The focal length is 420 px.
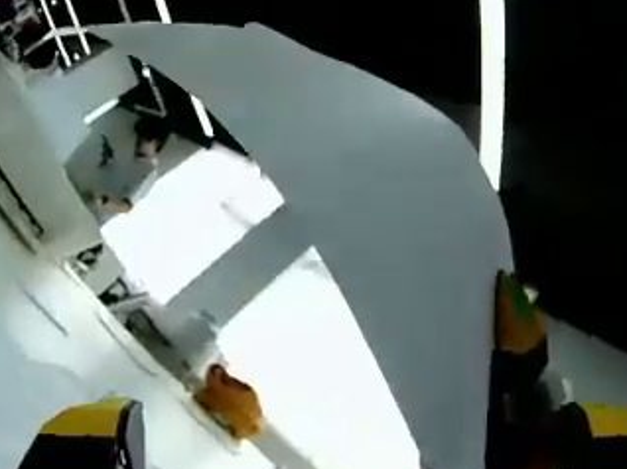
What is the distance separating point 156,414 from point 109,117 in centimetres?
563.5

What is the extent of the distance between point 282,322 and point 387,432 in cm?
111.8

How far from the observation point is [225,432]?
1.45m

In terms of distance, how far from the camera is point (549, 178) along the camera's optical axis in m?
2.18

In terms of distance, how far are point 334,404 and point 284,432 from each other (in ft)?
1.18

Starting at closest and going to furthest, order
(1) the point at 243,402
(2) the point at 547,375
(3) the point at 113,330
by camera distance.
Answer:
(2) the point at 547,375
(3) the point at 113,330
(1) the point at 243,402

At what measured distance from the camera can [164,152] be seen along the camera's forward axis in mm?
5129

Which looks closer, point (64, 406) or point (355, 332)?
point (64, 406)

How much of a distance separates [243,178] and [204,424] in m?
3.40

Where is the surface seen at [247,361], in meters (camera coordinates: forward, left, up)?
(2.805, 0.470, -0.891)

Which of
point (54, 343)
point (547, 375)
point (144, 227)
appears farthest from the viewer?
point (144, 227)

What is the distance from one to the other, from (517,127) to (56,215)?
2.27 m

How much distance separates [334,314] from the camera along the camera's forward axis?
2.93m

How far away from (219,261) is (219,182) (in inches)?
46.83

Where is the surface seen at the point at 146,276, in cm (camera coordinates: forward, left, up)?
(357.7, 152.4, -39.5)

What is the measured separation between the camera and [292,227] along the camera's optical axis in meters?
3.61

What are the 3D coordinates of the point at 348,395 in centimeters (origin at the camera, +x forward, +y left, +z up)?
(247.3, -20.4, -101.0)

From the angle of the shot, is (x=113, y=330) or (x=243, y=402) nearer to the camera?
(x=113, y=330)

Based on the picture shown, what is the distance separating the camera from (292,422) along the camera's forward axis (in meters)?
2.43

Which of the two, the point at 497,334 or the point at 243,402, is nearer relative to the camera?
the point at 497,334

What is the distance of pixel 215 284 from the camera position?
10.879 ft

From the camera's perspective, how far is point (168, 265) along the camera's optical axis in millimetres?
3633

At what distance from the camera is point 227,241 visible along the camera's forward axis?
12.103 ft
